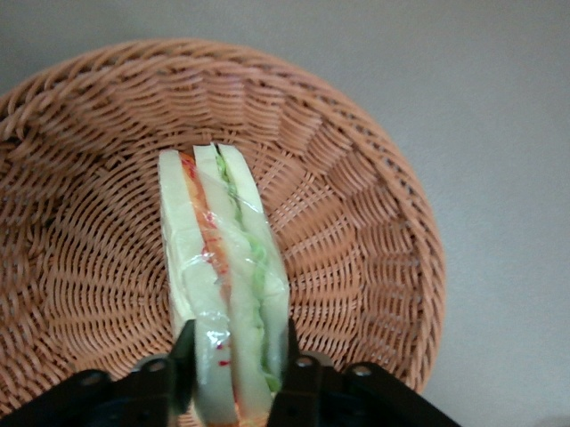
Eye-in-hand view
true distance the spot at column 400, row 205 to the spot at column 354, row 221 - 44 mm
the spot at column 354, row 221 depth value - 230 mm
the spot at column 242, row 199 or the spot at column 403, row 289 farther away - The spot at column 403, row 289
